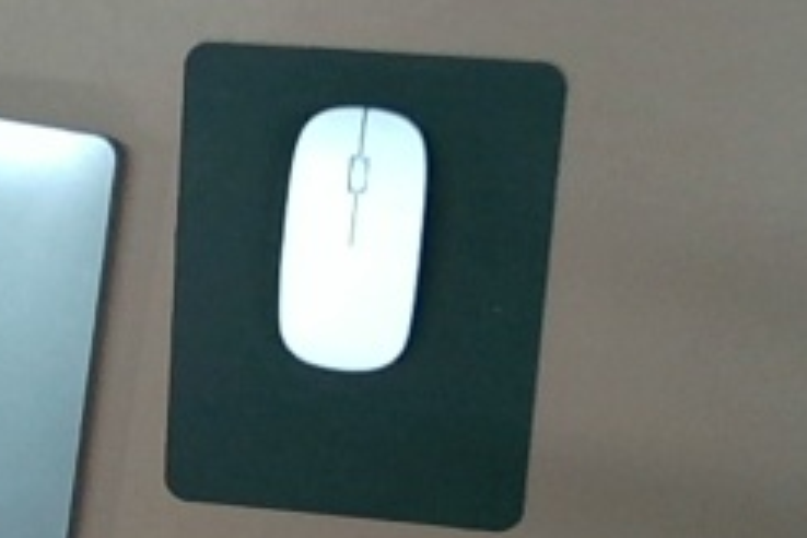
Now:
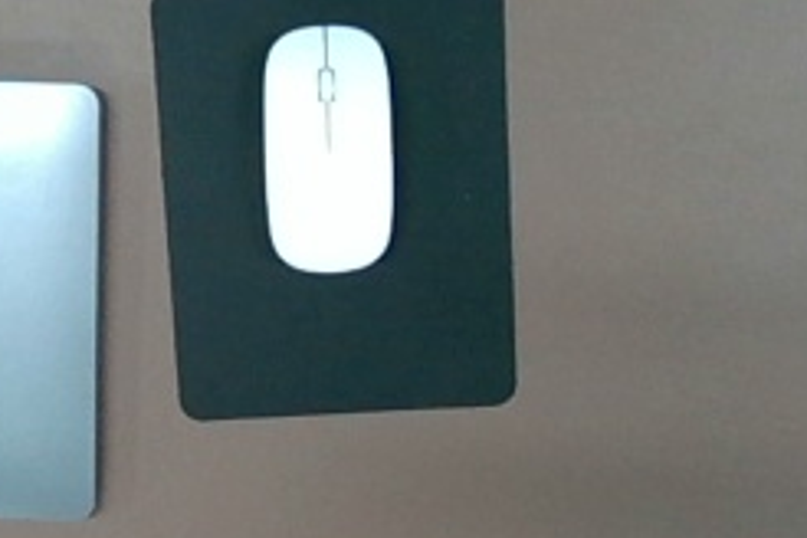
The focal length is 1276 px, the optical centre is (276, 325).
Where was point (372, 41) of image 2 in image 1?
[414, 131]
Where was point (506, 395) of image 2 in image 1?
[510, 523]
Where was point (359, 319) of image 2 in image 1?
[363, 422]
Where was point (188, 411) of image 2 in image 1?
[172, 489]
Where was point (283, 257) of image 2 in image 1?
[290, 346]
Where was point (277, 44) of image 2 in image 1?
[312, 120]
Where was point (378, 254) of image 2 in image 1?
[392, 358]
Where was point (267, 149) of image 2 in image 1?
[286, 233]
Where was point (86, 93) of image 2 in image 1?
[105, 146]
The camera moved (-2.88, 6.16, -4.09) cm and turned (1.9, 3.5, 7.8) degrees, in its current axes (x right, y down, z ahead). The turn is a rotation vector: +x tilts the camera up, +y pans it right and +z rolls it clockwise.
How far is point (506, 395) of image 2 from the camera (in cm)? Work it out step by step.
Same point in image 1: (510, 523)
Lens distortion: small
Without the rotation = (510, 523) rotated by (-1.9, -3.5, -7.8) degrees = (459, 536)
Disparity in y = 536 − 395 = 141 px
Pixels from centre = 536 − 325 = 211 px
Depth = (focal length × move down − pixels from centre × move ahead) / disparity = (1276 × 6.16 − 211 × (-4.09)) / 141 = (7860.16 − (-862.99)) / 141 = 8723.15 / 141 = 61.9 cm
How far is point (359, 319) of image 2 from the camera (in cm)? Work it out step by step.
Same point in image 1: (363, 422)
Lens distortion: small
Without the rotation = (363, 422) rotated by (-1.9, -3.5, -7.8) degrees = (301, 457)
Disparity in y = 457 − 319 = 138 px
Pixels from centre = 457 − 325 = 132 px
Depth = (focal length × move down − pixels from centre × move ahead) / disparity = (1276 × 6.16 − 132 × (-4.09)) / 138 = (7860.16 − (-539.88)) / 138 = 8400.04 / 138 = 60.9 cm
